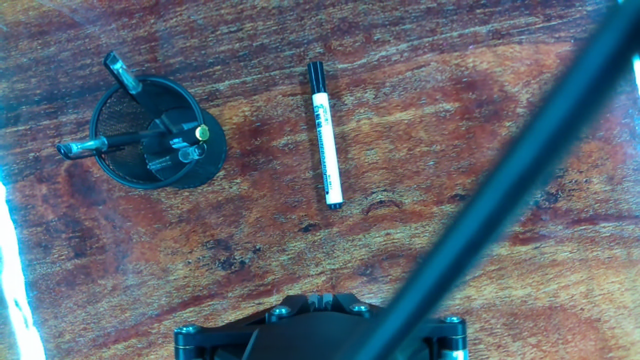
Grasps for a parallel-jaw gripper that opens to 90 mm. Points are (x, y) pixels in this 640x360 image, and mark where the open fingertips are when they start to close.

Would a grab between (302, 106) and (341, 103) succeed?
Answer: Yes

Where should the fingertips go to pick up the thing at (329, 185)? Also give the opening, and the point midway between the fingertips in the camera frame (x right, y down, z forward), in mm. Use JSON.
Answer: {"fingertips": [[307, 138], [343, 133]], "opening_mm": 36, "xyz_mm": [2, -50, 451]}

